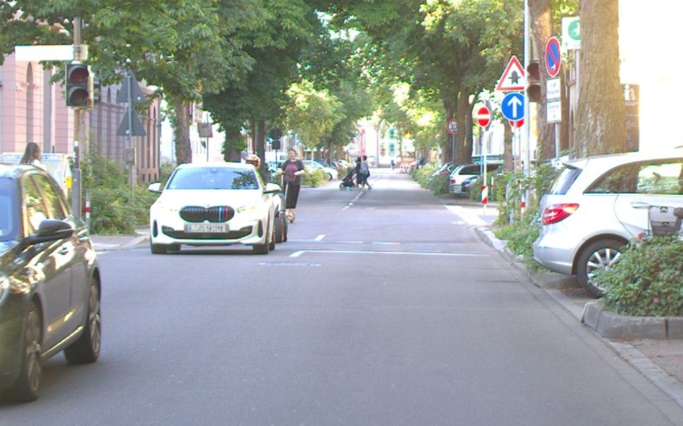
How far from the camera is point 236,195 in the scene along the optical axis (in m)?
35.0

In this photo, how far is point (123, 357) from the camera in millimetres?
16933

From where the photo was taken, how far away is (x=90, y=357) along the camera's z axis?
16527mm

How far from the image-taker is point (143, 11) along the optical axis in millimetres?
53907

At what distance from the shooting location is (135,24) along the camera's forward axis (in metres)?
45.6

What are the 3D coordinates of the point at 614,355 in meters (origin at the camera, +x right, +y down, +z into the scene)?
(2.05, 1.06, 17.25)

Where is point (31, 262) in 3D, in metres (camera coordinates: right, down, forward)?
(-1.88, 0.30, 14.01)

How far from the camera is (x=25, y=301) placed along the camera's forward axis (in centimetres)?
1364

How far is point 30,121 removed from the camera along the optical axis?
68.0m

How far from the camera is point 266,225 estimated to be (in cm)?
3487

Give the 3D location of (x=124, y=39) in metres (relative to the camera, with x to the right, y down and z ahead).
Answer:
(-4.48, -3.57, 47.56)

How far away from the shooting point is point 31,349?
44.6 feet
